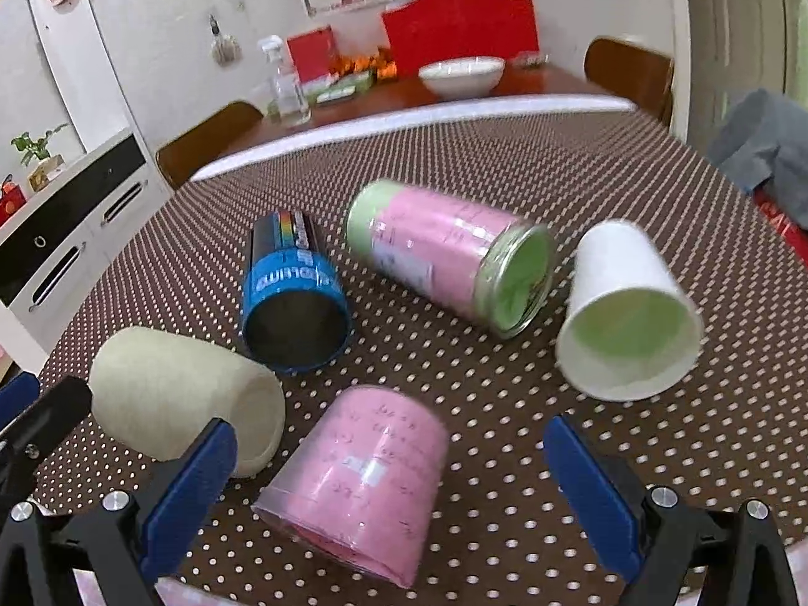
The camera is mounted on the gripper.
If a flash went off at the camera, which object would its light reach first, the pink cup at pixel (354,492) or the blue-and-black can at pixel (295,312)?
The pink cup.
Pulled directly away from the camera, would the pink cup at pixel (354,492) lead the way ahead of the blue-and-black can at pixel (295,312)?
No.
